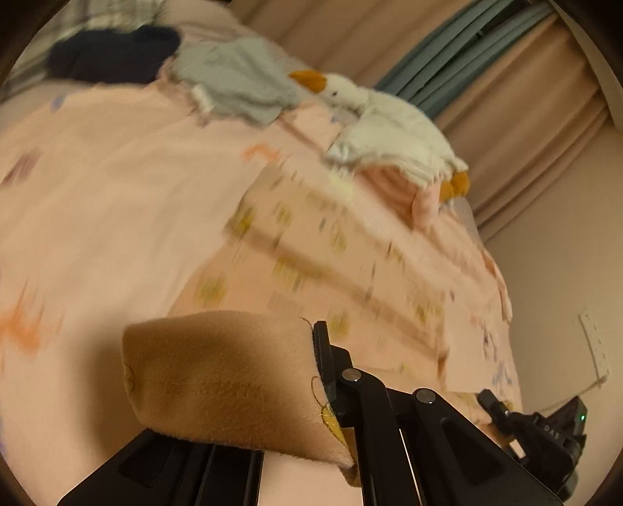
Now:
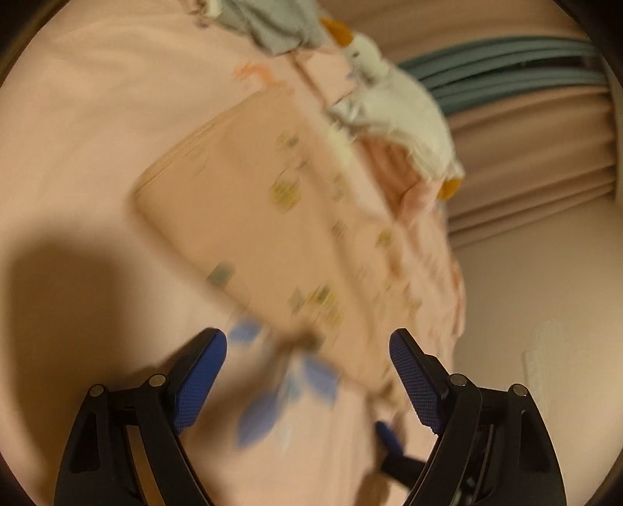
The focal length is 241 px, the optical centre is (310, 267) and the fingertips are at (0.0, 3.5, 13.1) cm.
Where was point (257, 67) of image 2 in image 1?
[257, 146]
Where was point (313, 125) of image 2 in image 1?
[314, 177]
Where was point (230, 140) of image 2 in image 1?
[256, 216]
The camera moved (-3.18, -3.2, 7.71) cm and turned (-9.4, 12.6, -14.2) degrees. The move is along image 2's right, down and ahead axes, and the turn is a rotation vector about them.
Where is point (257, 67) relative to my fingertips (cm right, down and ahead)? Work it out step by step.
Match in image 1: (257, 146)
Lens distortion: too large to triangulate
Depth ≈ 18.8 cm
Right of the camera ≈ -5.7 cm
Down from the camera ≈ -21.6 cm
From the fingertips = (right, down, depth) − fingertips = (-5.7, -21.6, 18.8) − (0.0, 3.5, 13.1) = (-5.7, -25.1, 5.7) cm
Between the fingers? no
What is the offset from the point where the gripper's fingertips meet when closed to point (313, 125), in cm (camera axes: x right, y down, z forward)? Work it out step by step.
Match in image 1: (314, 177)
Lens distortion: too large to triangulate
Depth ≈ 27.5 cm
Right of the camera ≈ 0.4 cm
Down from the camera ≈ -18.5 cm
From the fingertips = (right, down, depth) − fingertips = (0.4, -18.5, 27.5) − (0.0, 3.5, 13.1) = (0.4, -22.0, 14.4) cm
Between the fingers? no
